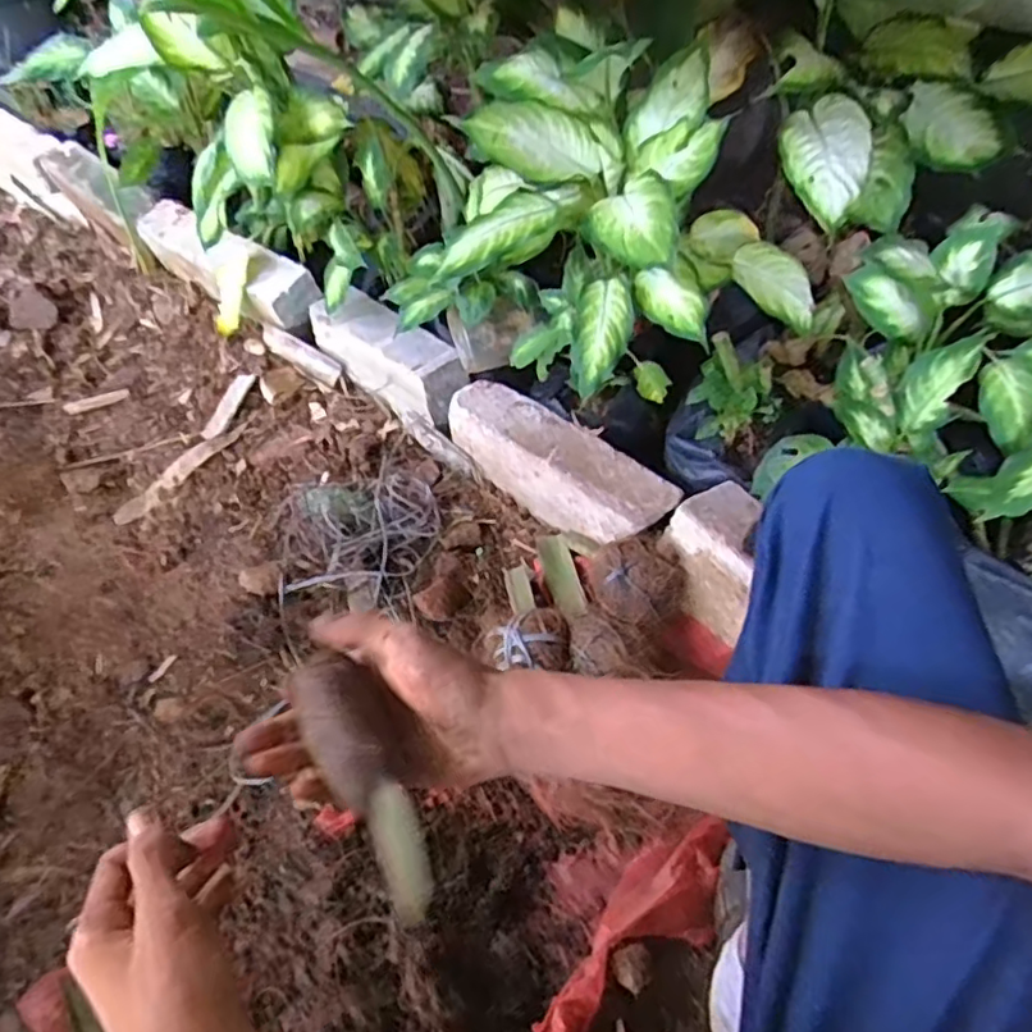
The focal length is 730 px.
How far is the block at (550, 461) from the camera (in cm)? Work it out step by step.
Endpoints: (452, 396), (654, 524)
Real span ≈ 29.8 cm
Apparent span = √((654 - 452)² + (524 - 396)²) = 239 px
Depth = focal length × real span / apparent span = 730 × 29.8 / 239 = 91.0 cm
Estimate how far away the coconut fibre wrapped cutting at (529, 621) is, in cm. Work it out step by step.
Endpoints: (521, 563), (521, 668)
Real span ≈ 11.9 cm
Apparent span = 668 - 563 = 105 px
Depth = focal length × real span / apparent span = 730 × 11.9 / 105 = 82.7 cm
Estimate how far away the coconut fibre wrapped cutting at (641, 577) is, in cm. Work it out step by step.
Endpoints: (587, 582), (684, 582)
Real span ≈ 10.6 cm
Apparent span = 684 - 587 = 97 px
Depth = focal length × real span / apparent span = 730 × 10.6 / 97 = 79.8 cm
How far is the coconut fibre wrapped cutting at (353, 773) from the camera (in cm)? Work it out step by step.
Endpoints: (302, 663), (428, 909)
Real span ≈ 14.6 cm
Apparent span = √((428 - 302)² + (909 - 663)²) = 276 px
Depth = focal length × real span / apparent span = 730 × 14.6 / 276 = 38.6 cm
